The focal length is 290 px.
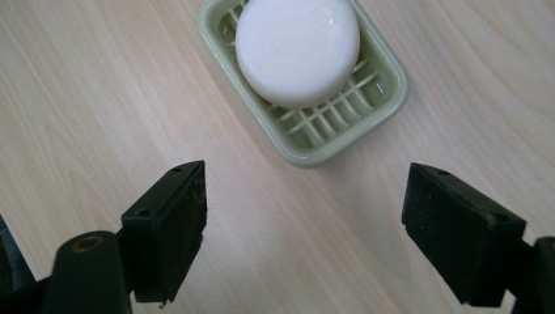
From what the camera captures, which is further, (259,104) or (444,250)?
(259,104)

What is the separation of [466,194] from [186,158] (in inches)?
6.85

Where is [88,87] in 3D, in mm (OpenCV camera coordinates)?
(-142, -53, 213)

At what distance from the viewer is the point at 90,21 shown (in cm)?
21.3

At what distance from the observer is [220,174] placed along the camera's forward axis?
20.1cm

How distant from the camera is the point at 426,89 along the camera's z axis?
0.19 m

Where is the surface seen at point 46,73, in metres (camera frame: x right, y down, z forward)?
(-0.178, -0.064, 0.217)

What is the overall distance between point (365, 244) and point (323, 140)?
75mm

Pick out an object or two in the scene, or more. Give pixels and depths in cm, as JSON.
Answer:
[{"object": "round white soap bar", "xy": [297, 46], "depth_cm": 14.4}, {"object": "pale green soap dish", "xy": [334, 139], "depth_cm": 16.1}]

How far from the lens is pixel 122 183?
210 mm

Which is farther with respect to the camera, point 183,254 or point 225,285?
point 225,285

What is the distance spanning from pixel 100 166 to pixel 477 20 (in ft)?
0.92

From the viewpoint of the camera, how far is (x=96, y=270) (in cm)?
5.4

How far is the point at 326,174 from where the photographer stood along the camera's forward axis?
19.3cm

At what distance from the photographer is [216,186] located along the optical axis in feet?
0.66

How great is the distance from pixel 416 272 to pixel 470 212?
0.14 m

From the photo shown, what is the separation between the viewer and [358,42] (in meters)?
0.14

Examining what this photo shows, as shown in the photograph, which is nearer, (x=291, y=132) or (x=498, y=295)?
(x=498, y=295)
